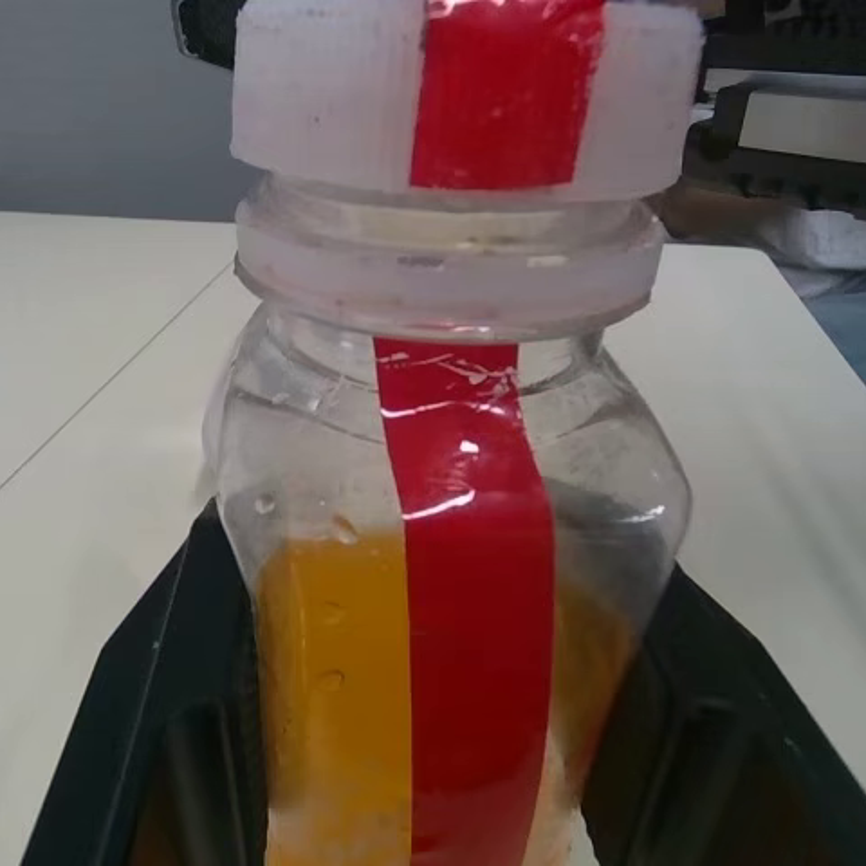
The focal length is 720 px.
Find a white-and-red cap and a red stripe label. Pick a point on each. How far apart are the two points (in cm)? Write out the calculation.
White-and-red cap: at (558, 98), depth: about 5.6 cm
Red stripe label: at (473, 497), depth: about 5.7 cm
Offset in the image plane: about 3.2 cm
Depth offset = 5.7 - 5.6 = 0.1 cm
Distance = sqrt(offset in the image plane^2 + depth offset^2) = sqrt(3.2^2 + 0.1^2) = 3.2 cm
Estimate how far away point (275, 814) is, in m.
0.070
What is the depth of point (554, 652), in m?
0.060
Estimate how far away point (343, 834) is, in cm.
6.7
